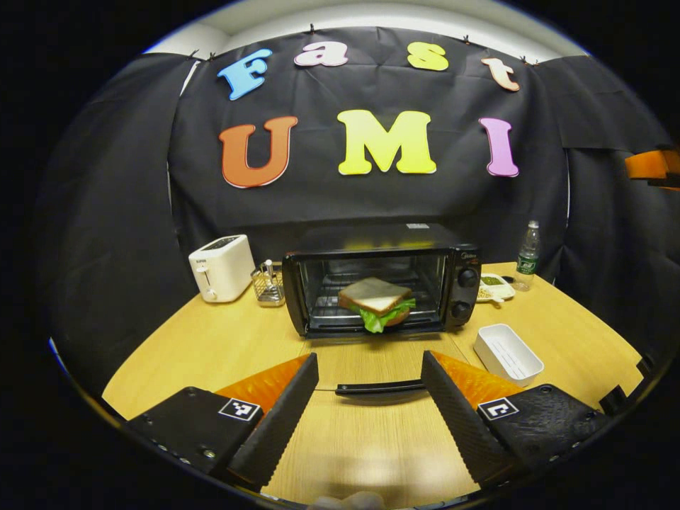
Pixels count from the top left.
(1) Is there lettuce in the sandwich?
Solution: Yes, there is.
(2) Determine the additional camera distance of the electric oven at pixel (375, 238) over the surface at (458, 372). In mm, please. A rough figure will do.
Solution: 287 millimetres more distance.
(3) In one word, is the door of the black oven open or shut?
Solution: Open
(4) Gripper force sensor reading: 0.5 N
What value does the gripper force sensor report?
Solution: The gripper force sensor reports 0.5 N.
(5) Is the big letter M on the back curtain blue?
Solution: No, the letter M is yellow.
